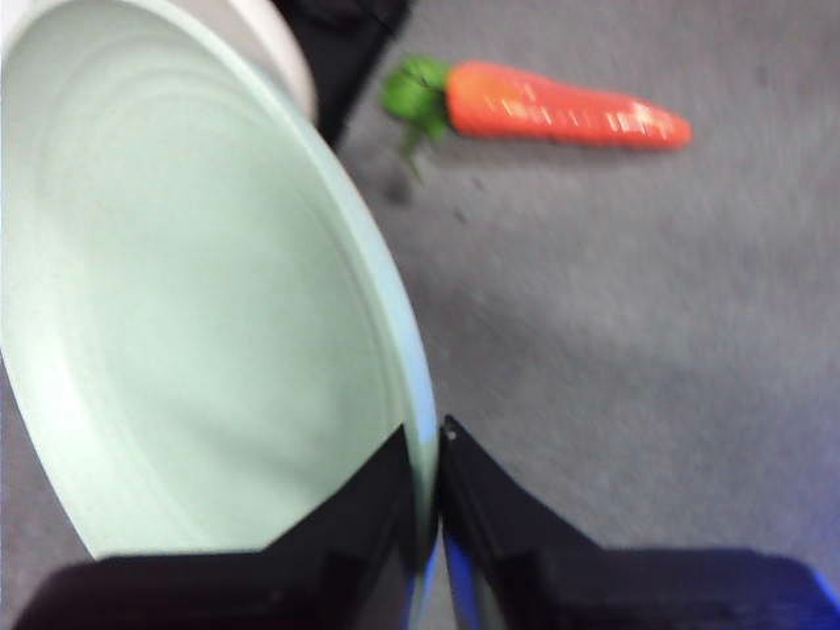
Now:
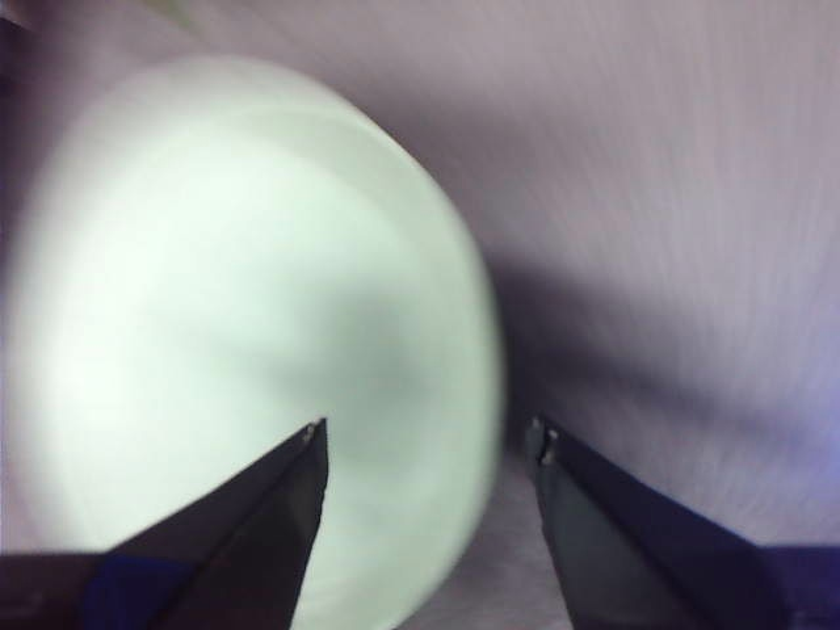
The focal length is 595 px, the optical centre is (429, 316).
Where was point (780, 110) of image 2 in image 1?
[812, 256]
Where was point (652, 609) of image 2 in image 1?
on the gripper
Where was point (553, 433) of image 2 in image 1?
on the gripper
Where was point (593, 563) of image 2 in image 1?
on the gripper
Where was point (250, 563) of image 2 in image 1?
on the gripper
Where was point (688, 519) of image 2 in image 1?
on the gripper
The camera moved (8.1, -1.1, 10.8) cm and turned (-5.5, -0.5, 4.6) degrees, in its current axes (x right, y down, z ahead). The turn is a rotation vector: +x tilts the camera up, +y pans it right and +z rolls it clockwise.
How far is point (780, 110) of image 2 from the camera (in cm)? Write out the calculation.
In image 1: (812, 256)
Lens distortion: small
Without the rotation = (812, 256) rotated by (5.5, 0.5, -4.6) degrees = (817, 165)
Shift in y = 165 - 110 = 55 px
Pixels from centre = 165 - 316 = -151 px
Depth = (focal length · move down - pixels from centre · move ahead) / shift = (595 · (-1.1) - (-151) · 10.8) / 55 = (-654.5 - (-1630.8)) / 55 = 976.3 / 55 = 17.8 cm
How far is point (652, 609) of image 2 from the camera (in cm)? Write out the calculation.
In image 1: it moves with the camera, so can't triangulate
Depth by eye ≈ 7.7 cm
